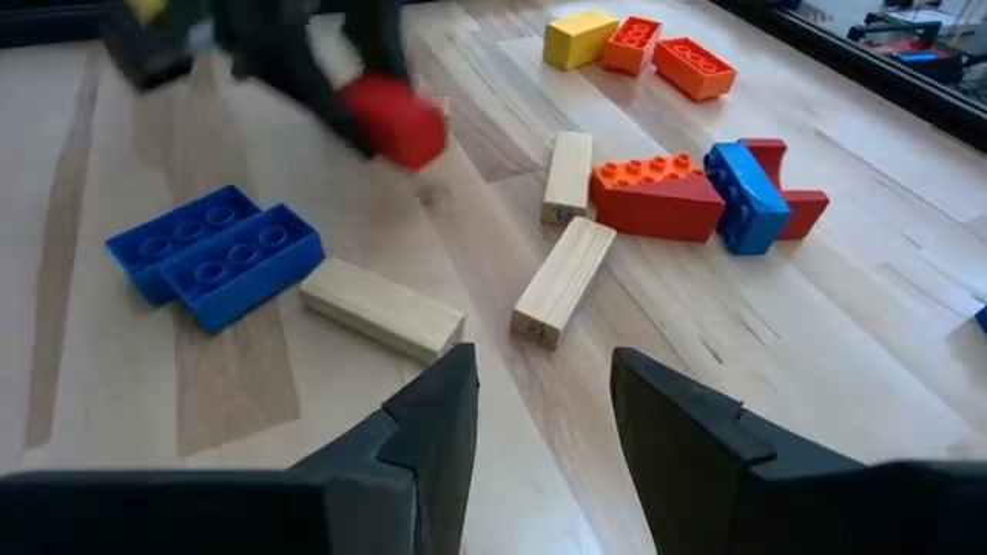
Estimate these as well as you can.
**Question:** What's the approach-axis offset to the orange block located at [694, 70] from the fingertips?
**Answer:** approx. 321 mm

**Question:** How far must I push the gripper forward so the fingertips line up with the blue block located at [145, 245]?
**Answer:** approx. 128 mm

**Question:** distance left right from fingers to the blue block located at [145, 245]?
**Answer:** left: 179 mm

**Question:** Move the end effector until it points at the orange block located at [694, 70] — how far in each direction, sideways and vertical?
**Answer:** right: 137 mm / up: 70 mm

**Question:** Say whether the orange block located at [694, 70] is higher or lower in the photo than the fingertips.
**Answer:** higher

